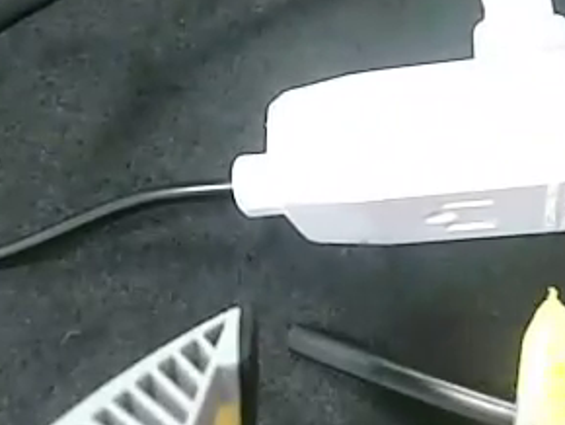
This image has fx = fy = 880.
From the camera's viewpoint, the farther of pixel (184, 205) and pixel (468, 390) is pixel (184, 205).
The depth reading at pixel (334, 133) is 139 millimetres.
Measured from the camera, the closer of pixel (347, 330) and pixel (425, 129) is pixel (425, 129).
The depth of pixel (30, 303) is 176 millimetres.
